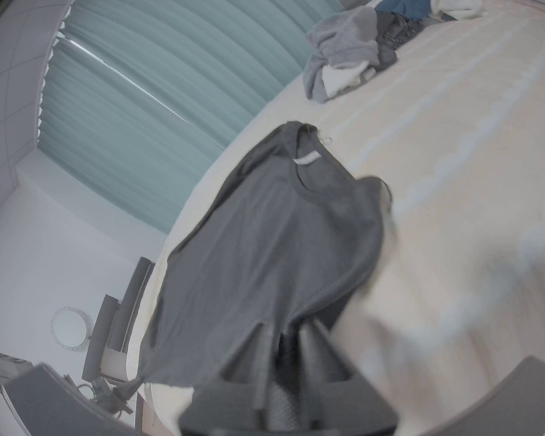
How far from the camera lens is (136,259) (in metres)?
1.94

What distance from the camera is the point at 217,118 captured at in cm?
142.5

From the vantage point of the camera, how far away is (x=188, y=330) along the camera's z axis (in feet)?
0.71

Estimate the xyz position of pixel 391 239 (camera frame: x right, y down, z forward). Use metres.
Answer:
(0.078, 0.013, 0.100)

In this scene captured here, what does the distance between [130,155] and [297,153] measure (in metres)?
2.16

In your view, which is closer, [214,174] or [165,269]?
[165,269]

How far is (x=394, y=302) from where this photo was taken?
0.08 metres

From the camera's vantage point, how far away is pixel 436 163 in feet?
0.32

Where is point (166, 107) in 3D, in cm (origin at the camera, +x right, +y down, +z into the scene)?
(-96.5, -100.1, 130.2)

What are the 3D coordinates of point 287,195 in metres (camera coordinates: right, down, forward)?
(0.018, -0.028, 0.213)

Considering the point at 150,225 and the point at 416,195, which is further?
the point at 150,225

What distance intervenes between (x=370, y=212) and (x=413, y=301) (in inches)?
2.44

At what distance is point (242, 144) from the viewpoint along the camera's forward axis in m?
0.73

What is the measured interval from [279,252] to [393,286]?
3.98 inches

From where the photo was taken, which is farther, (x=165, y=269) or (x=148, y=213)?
(x=148, y=213)

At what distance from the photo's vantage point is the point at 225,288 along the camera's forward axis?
206 mm

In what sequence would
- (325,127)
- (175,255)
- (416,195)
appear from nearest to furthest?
(416,195), (325,127), (175,255)

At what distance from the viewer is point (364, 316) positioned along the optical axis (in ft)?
0.28

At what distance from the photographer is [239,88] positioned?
49.56 inches

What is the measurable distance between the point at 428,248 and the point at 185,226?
0.80 m

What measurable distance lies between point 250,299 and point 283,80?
1.61 metres

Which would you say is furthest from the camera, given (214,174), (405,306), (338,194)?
(214,174)

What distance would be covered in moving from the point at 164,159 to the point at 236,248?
1.93m
